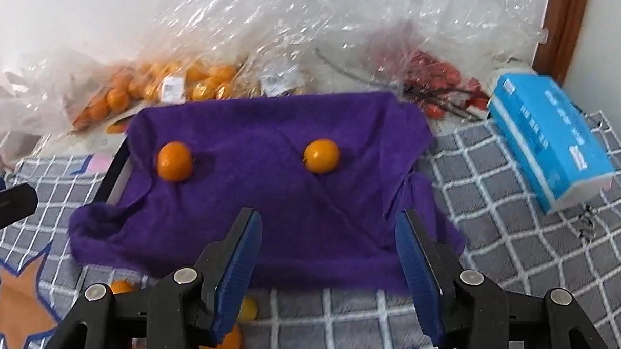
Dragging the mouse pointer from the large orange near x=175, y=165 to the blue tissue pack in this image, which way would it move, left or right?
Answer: right
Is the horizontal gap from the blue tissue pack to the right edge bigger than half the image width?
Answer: no
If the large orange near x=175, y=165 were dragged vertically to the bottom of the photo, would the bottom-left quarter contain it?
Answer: yes
